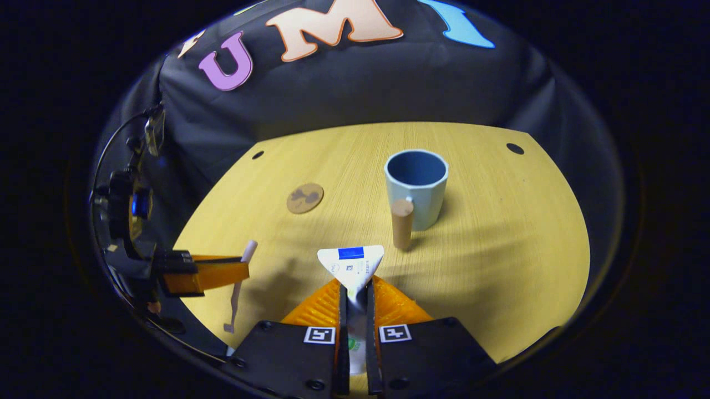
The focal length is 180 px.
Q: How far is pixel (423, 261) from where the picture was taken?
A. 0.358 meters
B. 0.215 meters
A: B
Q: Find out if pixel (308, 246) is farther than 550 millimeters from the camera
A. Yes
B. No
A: B
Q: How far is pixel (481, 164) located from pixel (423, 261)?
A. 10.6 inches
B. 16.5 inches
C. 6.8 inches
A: A
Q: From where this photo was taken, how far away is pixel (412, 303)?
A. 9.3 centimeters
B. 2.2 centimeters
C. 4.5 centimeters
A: A
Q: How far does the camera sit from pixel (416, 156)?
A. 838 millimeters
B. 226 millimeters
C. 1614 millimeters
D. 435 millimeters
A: B
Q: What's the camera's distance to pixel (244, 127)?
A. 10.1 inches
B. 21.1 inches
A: B
